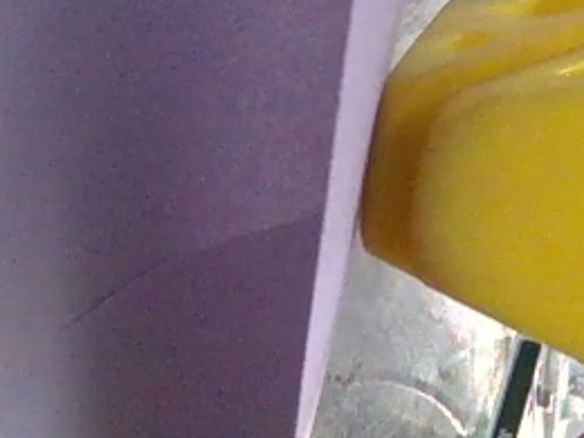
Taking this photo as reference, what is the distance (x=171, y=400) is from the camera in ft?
0.26

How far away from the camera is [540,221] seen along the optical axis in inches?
2.55

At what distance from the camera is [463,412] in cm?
30.4

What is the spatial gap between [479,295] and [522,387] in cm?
37.2

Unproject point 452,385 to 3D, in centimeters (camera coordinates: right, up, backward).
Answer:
(5.1, -5.3, -27.9)

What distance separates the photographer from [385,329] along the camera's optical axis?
19.3 centimetres

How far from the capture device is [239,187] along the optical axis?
6.7 centimetres

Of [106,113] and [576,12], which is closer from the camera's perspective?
[106,113]

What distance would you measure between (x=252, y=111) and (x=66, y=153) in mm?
14

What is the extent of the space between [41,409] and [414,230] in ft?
0.11

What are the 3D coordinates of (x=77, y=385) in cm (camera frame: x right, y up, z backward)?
(-1.8, -1.4, -7.4)

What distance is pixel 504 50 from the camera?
7.6 centimetres

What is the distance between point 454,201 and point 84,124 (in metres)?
0.03

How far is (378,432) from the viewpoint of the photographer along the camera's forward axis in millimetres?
199

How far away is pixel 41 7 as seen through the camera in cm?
6.0

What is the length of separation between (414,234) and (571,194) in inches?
0.48

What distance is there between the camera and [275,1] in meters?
0.06

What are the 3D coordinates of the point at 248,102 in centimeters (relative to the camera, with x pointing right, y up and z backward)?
(-0.3, 0.8, -6.4)
